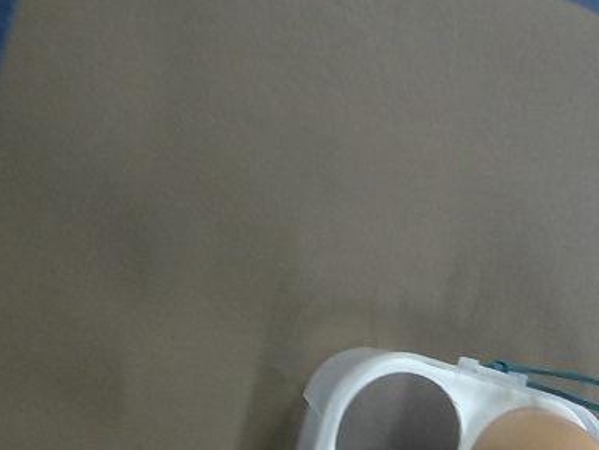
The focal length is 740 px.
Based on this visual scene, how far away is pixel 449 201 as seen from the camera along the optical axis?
0.265 metres

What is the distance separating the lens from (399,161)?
0.853 ft

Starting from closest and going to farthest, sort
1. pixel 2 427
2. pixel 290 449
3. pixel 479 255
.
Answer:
pixel 2 427
pixel 290 449
pixel 479 255

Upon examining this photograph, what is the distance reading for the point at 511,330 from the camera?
26.9 centimetres

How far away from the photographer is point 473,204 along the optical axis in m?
0.267

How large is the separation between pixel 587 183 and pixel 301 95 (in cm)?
11.9

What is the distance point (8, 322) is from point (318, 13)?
140 mm

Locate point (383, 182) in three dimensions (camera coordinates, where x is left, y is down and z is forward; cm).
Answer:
(-3.0, -1.5, 25.8)

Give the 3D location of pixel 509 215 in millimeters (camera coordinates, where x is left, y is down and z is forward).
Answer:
(-79, -4, 271)

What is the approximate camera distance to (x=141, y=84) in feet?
0.782

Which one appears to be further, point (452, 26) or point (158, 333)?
point (452, 26)

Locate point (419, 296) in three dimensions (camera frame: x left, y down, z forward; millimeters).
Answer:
(-43, 25, 260)

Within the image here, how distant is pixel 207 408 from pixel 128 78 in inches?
4.22

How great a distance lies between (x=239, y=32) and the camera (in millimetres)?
247

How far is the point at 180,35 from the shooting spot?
0.242 meters

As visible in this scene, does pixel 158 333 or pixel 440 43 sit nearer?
pixel 158 333

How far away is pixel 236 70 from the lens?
0.246 metres

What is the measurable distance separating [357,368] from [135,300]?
73 millimetres

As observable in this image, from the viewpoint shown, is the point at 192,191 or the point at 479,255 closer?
the point at 192,191

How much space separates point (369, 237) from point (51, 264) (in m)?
0.102

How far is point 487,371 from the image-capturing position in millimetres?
228

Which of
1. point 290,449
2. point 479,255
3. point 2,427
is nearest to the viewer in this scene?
point 2,427

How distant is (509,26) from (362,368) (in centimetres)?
14.3
